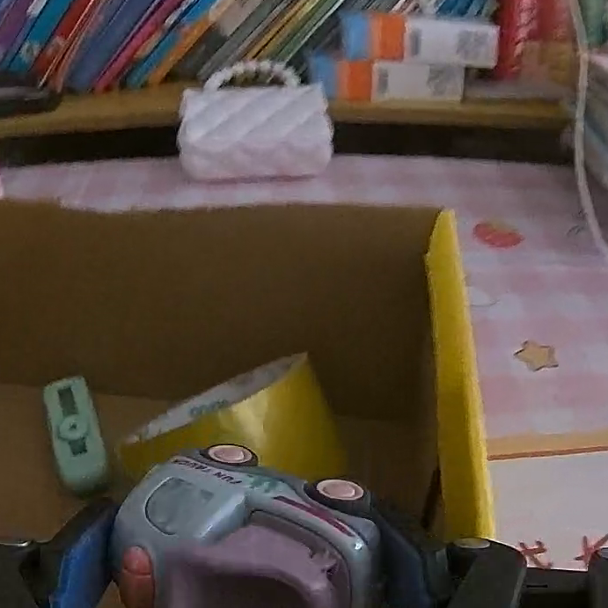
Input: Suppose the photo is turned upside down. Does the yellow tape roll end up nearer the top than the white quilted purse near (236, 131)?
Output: yes
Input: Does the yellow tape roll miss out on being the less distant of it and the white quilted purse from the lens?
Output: no
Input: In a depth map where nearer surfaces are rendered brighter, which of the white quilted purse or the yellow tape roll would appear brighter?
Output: the yellow tape roll
